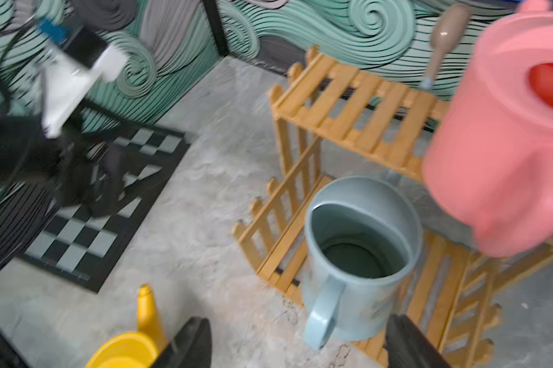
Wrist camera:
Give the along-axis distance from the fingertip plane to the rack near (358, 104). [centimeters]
about 25.4 cm
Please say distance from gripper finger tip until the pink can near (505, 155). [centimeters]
about 15.7 cm
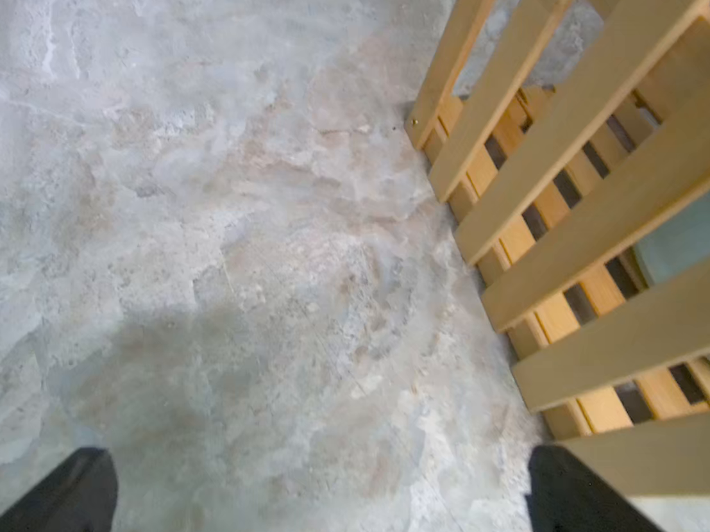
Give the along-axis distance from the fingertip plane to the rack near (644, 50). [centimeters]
about 6.8 cm
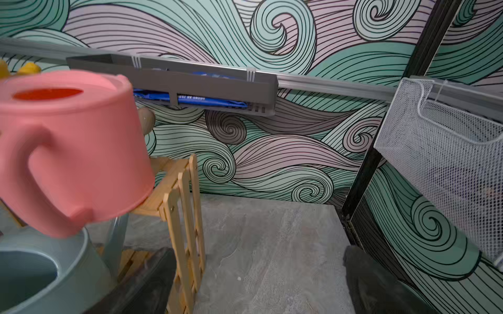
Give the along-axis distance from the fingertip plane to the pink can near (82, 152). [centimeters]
about 6.3 cm
